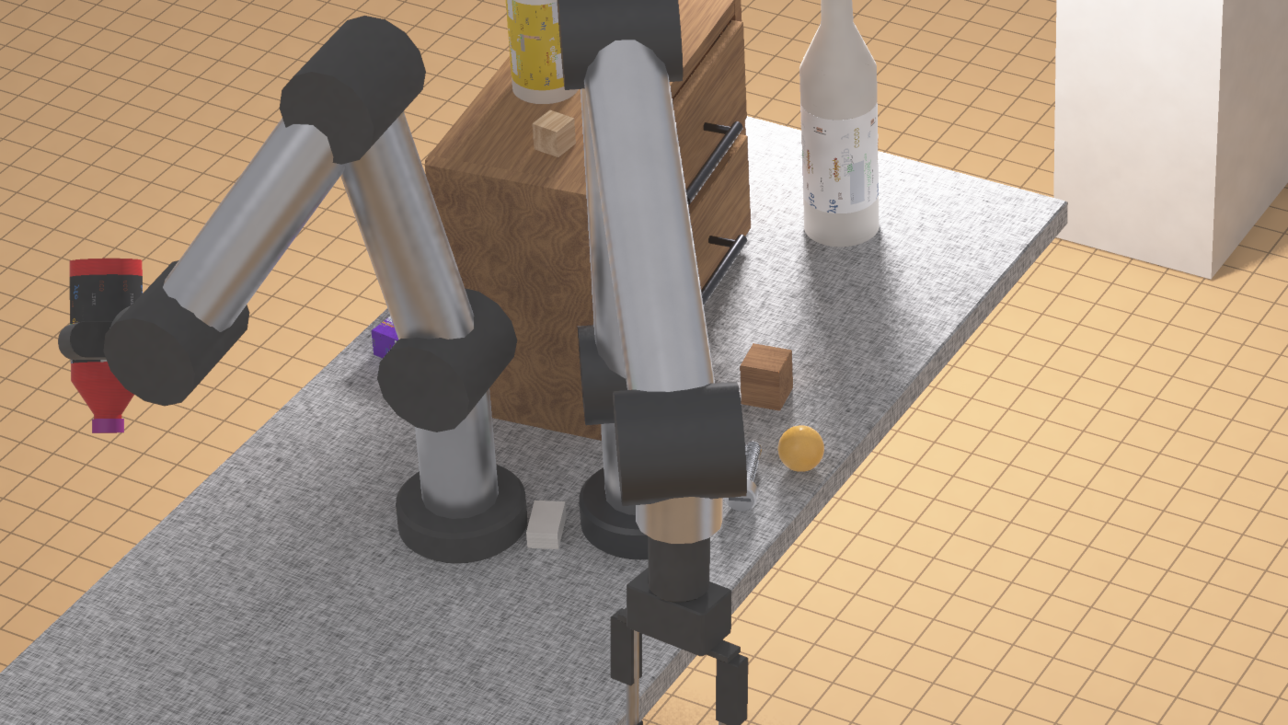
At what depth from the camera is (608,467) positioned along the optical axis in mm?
3602

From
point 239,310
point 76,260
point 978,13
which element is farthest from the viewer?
point 978,13

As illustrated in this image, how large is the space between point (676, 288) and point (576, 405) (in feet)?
2.19

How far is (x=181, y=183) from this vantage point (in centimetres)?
528.5

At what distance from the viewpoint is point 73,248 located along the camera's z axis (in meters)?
5.17

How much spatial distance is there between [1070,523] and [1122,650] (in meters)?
0.23

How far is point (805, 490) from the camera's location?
368.9cm

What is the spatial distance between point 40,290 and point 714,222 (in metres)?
1.46

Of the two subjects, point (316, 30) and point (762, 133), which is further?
point (316, 30)

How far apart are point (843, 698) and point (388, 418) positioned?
0.79 metres

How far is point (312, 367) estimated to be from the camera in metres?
4.93

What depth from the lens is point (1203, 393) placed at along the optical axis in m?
4.80

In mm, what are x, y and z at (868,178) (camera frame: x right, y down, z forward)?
(223, -183, 3977)

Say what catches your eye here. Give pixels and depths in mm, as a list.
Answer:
- ball (800, 448): 3684 mm

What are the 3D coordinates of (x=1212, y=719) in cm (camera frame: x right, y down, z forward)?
(61.3, 38.6, 431.9)

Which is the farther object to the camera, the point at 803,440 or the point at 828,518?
the point at 828,518

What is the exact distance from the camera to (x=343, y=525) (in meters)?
3.68

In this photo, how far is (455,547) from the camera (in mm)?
3610
